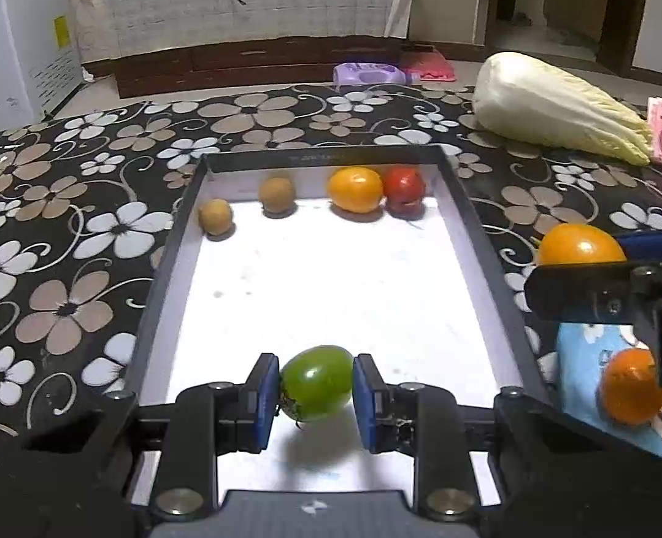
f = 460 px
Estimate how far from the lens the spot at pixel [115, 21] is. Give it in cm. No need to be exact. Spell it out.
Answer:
one hundred forty-three centimetres
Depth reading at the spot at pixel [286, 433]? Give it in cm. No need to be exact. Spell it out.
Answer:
twenty centimetres
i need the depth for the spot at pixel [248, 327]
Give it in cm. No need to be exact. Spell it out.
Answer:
twenty-five centimetres
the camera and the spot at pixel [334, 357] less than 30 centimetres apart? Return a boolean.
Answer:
true
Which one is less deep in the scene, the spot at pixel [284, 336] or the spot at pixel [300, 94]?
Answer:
the spot at pixel [284, 336]
